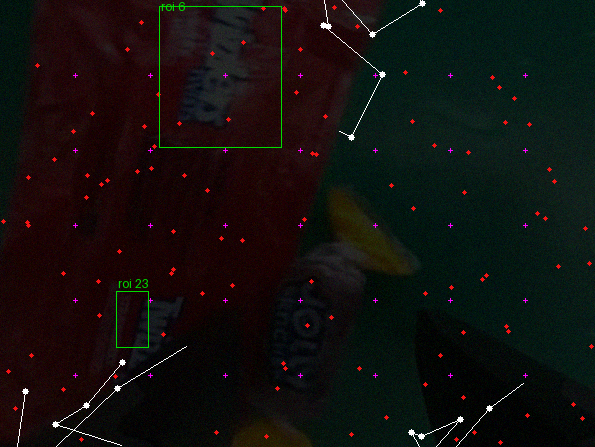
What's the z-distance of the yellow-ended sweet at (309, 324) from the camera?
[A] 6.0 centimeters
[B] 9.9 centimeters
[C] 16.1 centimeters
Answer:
[B] 9.9 centimeters
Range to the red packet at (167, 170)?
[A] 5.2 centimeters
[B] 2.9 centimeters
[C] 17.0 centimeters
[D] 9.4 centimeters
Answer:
[D] 9.4 centimeters
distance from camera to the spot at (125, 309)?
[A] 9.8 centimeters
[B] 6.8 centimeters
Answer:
[A] 9.8 centimeters
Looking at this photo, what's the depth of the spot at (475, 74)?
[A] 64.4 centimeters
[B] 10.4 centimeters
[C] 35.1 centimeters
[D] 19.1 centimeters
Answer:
[B] 10.4 centimeters
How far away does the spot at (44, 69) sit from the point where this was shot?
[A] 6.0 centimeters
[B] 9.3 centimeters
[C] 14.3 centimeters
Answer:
[B] 9.3 centimeters
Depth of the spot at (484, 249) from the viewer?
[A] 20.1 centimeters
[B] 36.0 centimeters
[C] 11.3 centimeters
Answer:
[C] 11.3 centimeters
